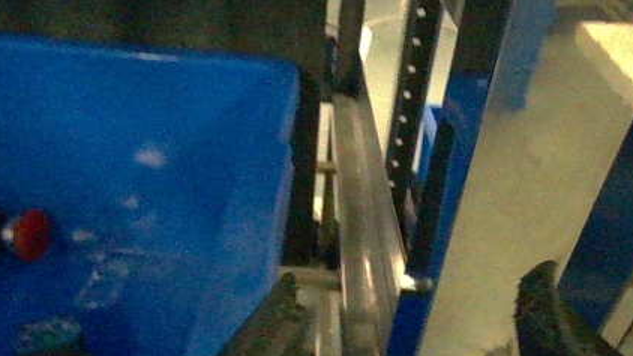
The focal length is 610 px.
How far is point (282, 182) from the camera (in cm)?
27.9
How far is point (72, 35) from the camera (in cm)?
40.0
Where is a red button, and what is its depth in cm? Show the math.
Pixel: (32, 233)
Edge pixels: (32, 209), (32, 260)
Apparent size = 260 - 209 = 51 px
True size: about 3.7 cm
Distance = focal length * true size / apparent size = 610 * 3.7 / 51 = 44.3 cm
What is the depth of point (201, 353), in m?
0.189
